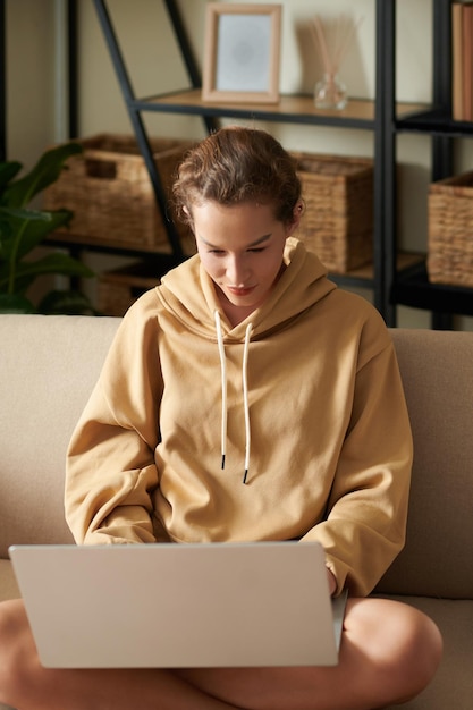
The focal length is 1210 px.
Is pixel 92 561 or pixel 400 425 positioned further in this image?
pixel 400 425

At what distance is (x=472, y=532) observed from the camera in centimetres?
189

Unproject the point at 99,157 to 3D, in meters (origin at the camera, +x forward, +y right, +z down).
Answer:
(3.55, -0.40, -0.58)

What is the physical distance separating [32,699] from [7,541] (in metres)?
0.52

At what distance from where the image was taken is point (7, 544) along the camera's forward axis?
82.8 inches

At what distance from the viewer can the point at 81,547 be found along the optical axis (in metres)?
1.42

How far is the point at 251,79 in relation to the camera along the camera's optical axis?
331 cm

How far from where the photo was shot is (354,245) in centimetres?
320

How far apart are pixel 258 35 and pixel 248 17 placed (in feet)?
0.18

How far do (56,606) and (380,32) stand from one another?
1.89 metres

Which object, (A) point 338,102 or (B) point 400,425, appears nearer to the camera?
(B) point 400,425

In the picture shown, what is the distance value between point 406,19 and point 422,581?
1.85 m

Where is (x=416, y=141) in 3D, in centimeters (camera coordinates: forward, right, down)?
(333, 50, -59)

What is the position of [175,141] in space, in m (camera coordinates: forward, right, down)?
(3.70, -0.19, -0.65)

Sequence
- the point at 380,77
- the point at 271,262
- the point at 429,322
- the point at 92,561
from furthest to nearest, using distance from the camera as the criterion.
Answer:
the point at 429,322
the point at 380,77
the point at 271,262
the point at 92,561

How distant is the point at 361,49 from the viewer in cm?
337

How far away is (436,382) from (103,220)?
186cm

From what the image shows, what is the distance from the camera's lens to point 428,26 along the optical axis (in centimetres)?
324

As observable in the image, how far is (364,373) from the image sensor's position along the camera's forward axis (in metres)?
1.86

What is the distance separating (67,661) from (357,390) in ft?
2.02

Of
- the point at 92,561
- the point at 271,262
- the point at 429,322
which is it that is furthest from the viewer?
the point at 429,322

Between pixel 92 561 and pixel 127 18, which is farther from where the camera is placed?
pixel 127 18

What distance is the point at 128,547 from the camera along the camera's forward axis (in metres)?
1.41
